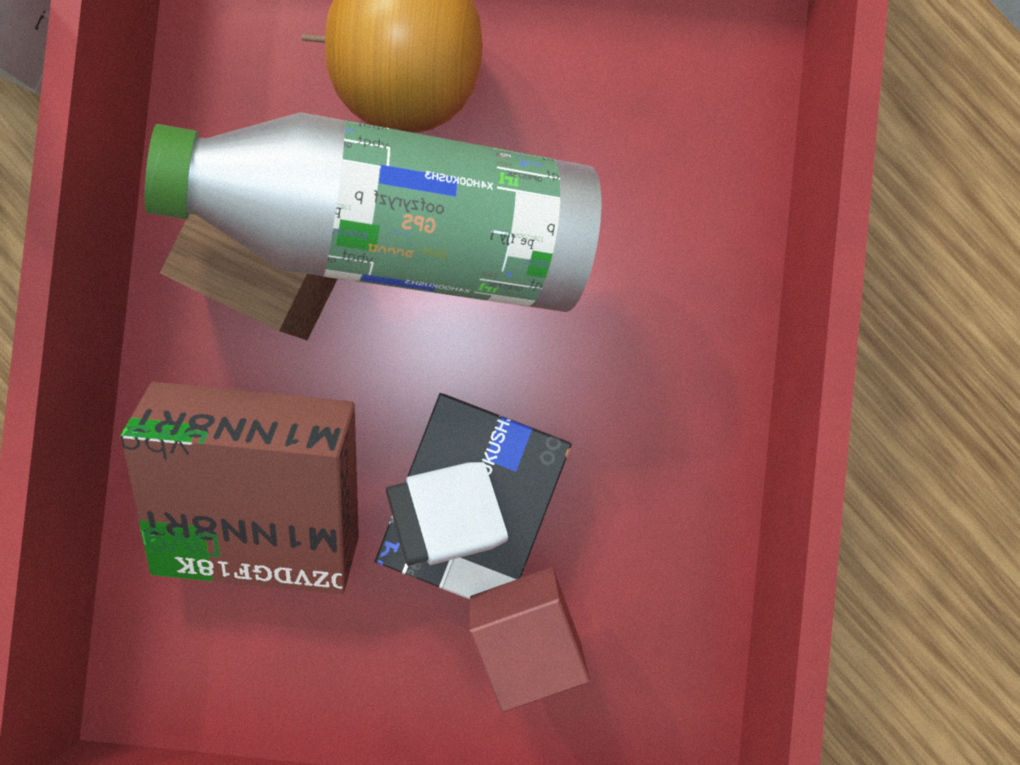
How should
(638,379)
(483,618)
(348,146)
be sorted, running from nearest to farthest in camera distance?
(348,146) → (483,618) → (638,379)

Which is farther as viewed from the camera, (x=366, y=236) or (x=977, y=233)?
(x=977, y=233)

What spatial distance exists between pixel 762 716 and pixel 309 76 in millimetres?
323

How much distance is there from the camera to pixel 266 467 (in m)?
0.372

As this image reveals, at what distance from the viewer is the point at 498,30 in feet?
1.451

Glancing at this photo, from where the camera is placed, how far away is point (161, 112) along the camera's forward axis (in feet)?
1.452

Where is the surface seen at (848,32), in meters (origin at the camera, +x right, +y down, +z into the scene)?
(0.124, -0.128, 0.376)

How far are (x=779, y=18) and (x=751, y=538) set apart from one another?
223 millimetres

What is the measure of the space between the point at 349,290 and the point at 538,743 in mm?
208

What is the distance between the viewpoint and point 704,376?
43.7 centimetres

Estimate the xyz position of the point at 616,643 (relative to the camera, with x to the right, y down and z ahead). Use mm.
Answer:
(45, 110, 435)

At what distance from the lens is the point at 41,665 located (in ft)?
1.285

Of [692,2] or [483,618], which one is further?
[692,2]

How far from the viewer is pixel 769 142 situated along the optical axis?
1.443 feet

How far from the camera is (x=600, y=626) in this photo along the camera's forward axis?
0.435m

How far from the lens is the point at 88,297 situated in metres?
0.402

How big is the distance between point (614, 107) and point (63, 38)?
21.8cm
